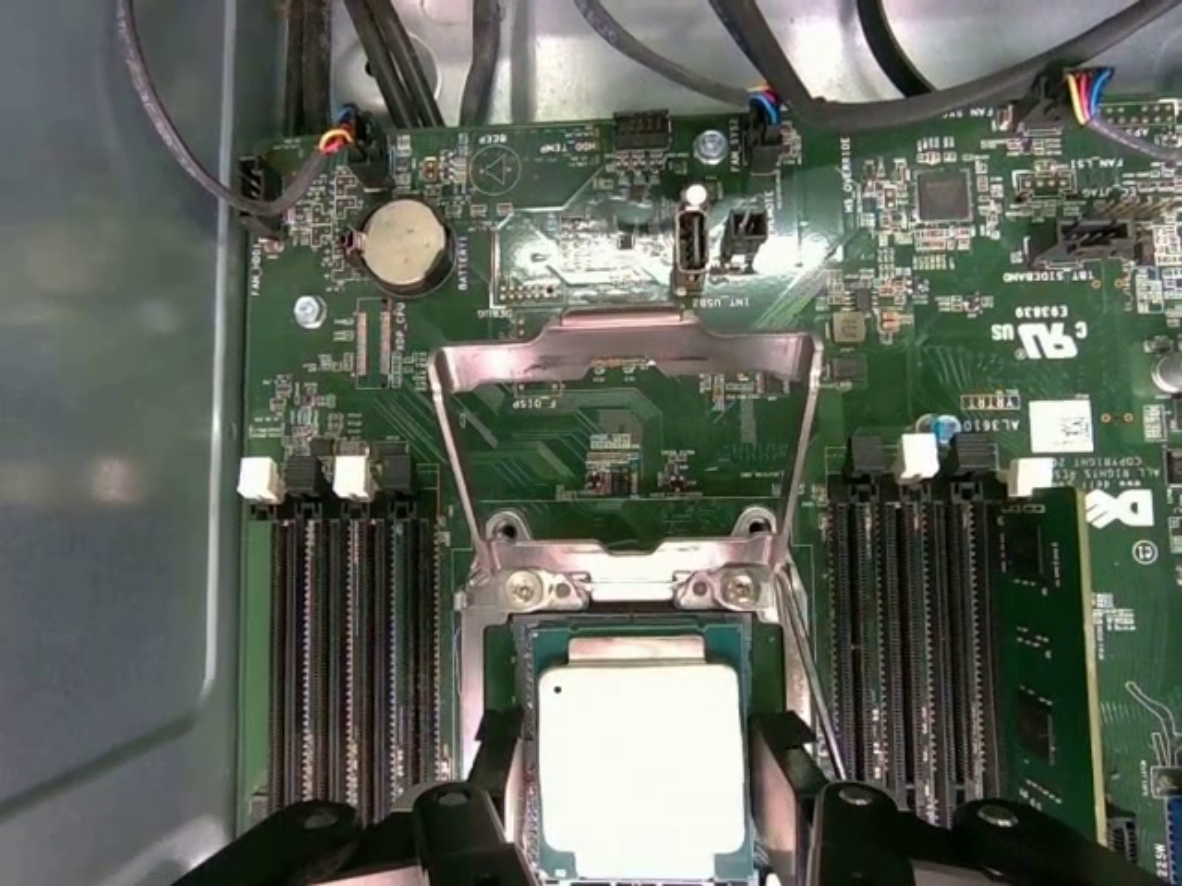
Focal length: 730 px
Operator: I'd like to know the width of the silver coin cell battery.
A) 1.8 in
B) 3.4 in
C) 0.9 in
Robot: C) 0.9 in
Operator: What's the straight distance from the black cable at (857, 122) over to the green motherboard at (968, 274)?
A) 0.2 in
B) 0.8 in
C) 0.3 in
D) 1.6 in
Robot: D) 1.6 in
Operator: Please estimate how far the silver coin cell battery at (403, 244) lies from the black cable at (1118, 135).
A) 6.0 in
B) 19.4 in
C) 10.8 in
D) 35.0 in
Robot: A) 6.0 in
